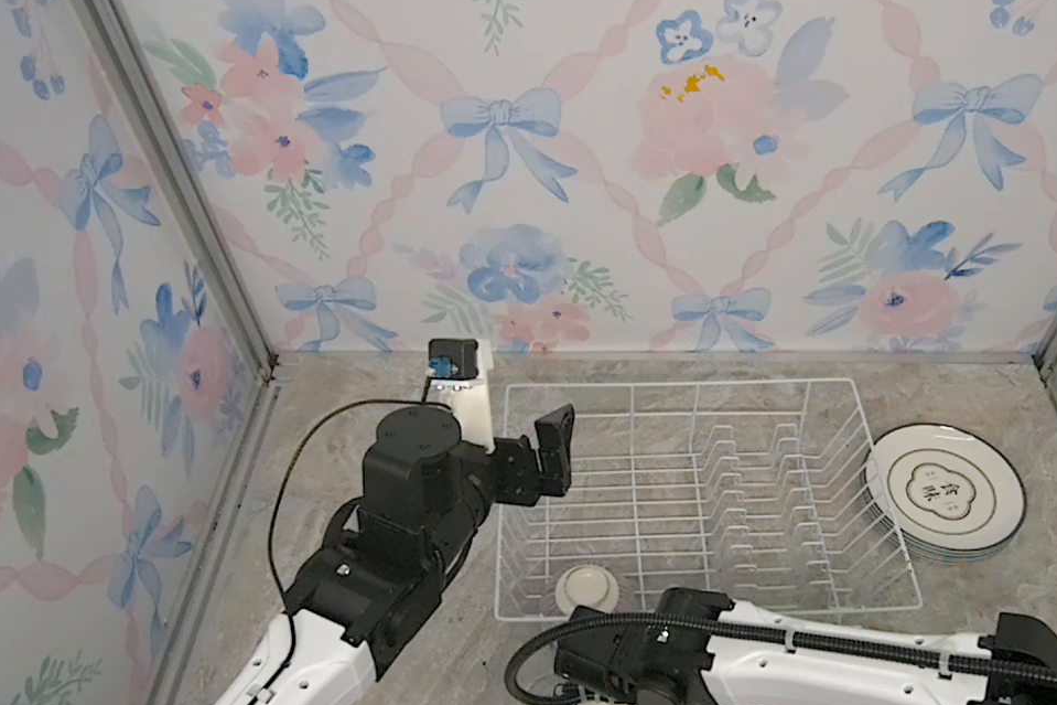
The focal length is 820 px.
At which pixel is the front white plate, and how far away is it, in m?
(945, 487), 1.048 m
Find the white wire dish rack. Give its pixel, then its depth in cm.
(757, 497), 108.1 cm
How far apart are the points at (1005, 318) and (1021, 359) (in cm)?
8.1
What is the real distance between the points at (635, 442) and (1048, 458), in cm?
56.3
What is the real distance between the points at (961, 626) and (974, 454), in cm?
23.6
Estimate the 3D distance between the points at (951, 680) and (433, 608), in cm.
33.8
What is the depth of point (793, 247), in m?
1.121
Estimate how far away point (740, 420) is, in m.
1.162
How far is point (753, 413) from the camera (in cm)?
117.2
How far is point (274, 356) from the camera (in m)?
1.249
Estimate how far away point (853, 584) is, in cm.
99.3
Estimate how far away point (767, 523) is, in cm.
105.1
